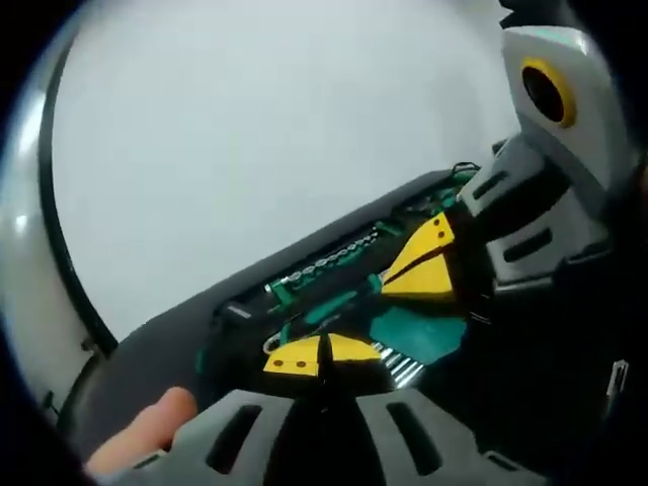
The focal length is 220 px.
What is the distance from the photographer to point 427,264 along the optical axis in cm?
10.6

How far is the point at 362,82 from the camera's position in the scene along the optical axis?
529 millimetres

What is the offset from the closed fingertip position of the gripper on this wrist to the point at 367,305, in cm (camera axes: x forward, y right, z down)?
(2.4, 3.0, -0.6)

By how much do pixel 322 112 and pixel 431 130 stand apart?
18.02 inches

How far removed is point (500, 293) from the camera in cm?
6.9

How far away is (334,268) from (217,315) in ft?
0.491

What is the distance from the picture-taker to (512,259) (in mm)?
70

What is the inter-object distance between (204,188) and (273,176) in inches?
6.69

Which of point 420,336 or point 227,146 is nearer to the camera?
point 420,336

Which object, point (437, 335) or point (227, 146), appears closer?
point (437, 335)

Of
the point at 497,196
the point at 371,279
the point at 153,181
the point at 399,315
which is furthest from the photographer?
the point at 153,181

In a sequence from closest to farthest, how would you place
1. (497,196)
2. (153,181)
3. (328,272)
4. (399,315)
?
1. (497,196)
2. (399,315)
3. (328,272)
4. (153,181)

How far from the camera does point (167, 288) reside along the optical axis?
409 millimetres

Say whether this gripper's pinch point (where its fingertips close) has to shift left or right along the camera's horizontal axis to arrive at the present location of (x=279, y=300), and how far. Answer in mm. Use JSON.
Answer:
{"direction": "left", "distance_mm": 46}

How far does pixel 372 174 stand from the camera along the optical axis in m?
0.595

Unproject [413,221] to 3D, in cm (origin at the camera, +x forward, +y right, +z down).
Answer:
(26.2, 11.0, -2.9)

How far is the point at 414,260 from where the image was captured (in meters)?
0.115

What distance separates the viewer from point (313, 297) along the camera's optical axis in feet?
0.617

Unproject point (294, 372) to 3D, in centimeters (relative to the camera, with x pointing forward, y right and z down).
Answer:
(7.0, -1.3, 4.9)

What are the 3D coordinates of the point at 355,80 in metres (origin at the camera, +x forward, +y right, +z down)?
(0.519, 0.085, -0.501)

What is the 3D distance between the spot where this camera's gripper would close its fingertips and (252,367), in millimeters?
61

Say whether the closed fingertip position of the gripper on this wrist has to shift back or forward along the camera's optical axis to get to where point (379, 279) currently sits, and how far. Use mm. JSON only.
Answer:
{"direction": "forward", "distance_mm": 47}

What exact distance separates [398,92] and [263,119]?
1.587 ft

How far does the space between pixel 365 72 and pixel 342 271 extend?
667 mm

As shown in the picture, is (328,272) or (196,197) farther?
(196,197)

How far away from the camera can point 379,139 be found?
0.585 m

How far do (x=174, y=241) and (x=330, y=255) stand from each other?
1.268 ft
